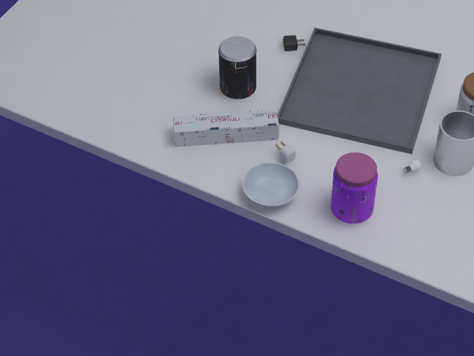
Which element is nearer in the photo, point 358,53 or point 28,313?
point 358,53

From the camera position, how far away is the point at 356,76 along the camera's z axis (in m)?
2.174

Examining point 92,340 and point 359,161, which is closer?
point 359,161

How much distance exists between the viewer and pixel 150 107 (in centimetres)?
212.7

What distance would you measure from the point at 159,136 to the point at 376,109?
0.433m

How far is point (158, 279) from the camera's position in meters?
2.887

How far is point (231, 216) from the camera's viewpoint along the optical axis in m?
3.026

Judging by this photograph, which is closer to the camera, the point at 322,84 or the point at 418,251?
the point at 418,251

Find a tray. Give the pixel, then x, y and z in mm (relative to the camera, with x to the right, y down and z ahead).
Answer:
[361, 90], at (250, -177, 2148)

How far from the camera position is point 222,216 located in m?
3.027

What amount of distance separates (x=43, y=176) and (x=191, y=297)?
0.626m

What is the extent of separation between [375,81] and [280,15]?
0.283 m

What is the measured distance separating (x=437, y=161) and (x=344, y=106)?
0.755 ft

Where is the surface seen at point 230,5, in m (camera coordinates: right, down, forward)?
(-0.014, -0.377, 2.331)

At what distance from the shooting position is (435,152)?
2.004 m

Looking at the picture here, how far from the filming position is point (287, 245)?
295.8 cm

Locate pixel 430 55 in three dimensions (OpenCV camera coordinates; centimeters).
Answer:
(40.1, -25.3, 220.6)

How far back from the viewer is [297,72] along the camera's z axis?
2.167 meters

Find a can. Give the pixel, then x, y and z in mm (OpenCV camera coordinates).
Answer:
[237,67], at (1, -214, 2069)
